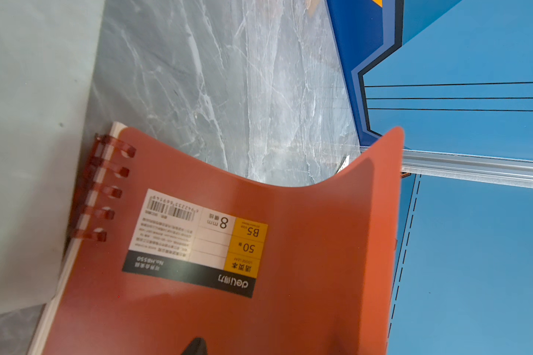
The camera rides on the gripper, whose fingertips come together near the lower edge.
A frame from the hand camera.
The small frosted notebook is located 5.0 centimeters from the end effector's fingertips.
